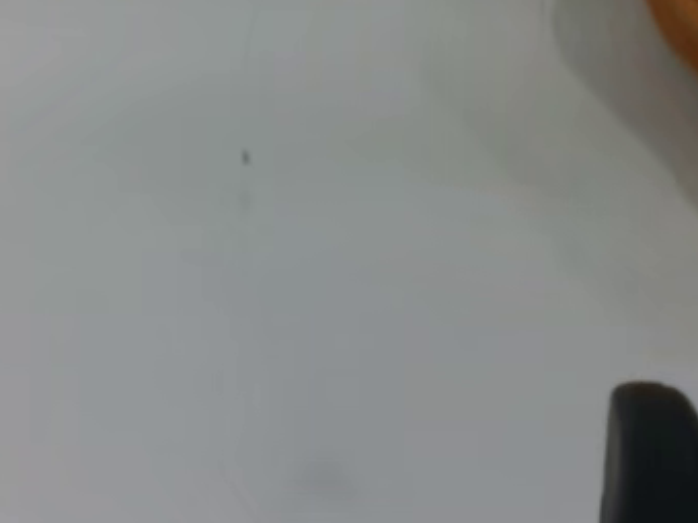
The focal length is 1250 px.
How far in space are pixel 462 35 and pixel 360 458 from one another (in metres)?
0.182

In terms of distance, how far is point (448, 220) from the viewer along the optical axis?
0.496 metres

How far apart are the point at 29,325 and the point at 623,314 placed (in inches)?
9.01

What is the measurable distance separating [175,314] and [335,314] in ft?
0.204

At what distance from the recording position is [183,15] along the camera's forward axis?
540 millimetres

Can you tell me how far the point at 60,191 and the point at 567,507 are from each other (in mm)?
236

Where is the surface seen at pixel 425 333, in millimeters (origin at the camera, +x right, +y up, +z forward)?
(29, -28, 482)

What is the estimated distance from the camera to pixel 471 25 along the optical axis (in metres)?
0.525

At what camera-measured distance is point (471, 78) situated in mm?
516

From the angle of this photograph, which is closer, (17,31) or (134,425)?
(134,425)

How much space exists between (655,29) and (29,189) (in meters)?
0.266

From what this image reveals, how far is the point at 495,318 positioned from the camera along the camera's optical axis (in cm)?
48.1

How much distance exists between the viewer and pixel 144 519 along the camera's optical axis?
0.471m

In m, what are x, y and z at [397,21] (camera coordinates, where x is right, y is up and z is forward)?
(0.020, 0.102, 0.529)

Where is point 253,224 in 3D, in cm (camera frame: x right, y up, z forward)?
(-3.8, 1.5, 50.4)

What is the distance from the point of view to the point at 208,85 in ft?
1.732

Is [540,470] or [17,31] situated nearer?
[540,470]

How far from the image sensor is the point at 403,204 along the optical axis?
501 millimetres

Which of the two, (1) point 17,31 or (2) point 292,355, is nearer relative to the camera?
(2) point 292,355

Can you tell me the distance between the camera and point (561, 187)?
49.6 centimetres

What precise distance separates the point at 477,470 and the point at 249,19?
214 mm
